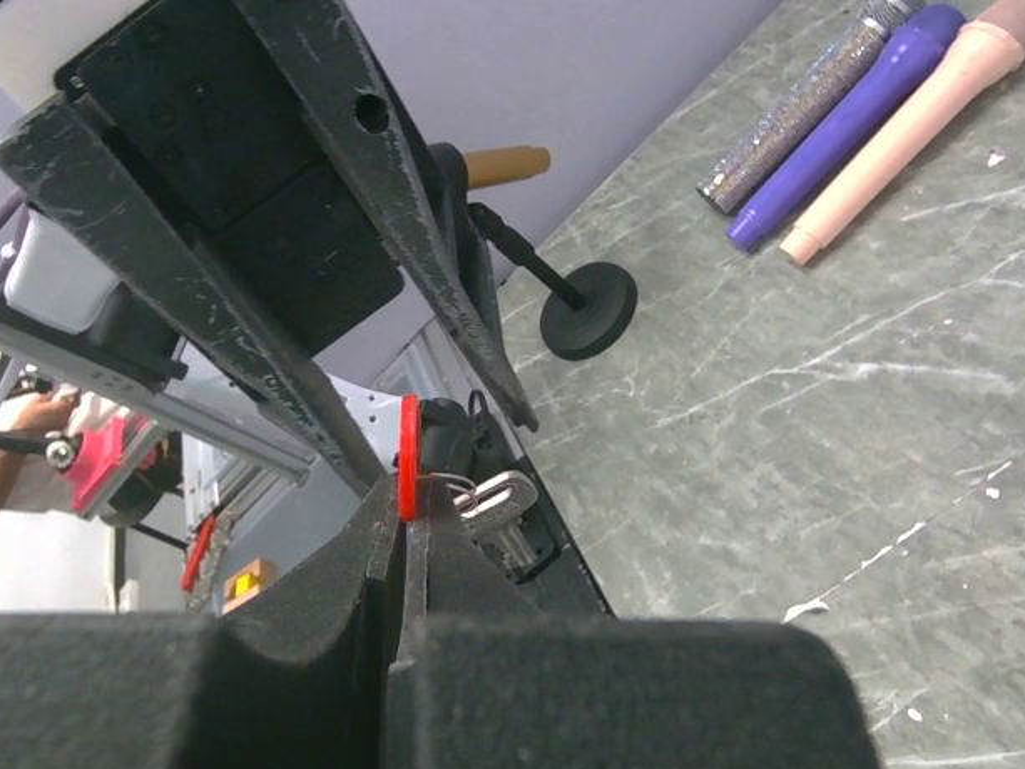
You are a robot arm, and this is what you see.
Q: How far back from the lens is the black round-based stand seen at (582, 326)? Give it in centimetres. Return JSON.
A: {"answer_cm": 73}
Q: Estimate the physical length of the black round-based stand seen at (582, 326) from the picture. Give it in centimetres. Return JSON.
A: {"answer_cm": 11}
